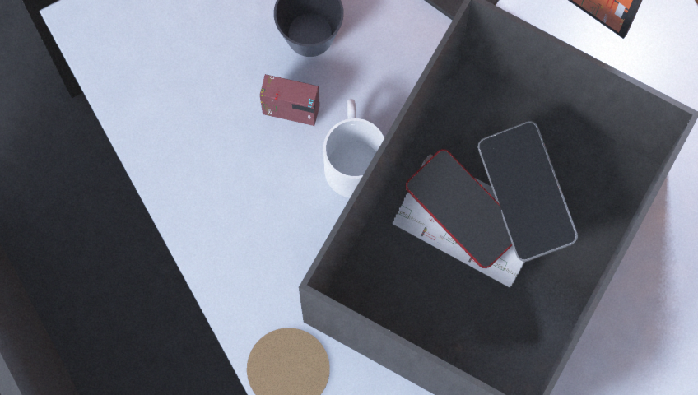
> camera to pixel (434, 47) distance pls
2.32 m
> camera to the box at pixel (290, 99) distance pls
2.22 m
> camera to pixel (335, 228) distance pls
2.04 m
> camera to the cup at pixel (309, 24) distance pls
2.32 m
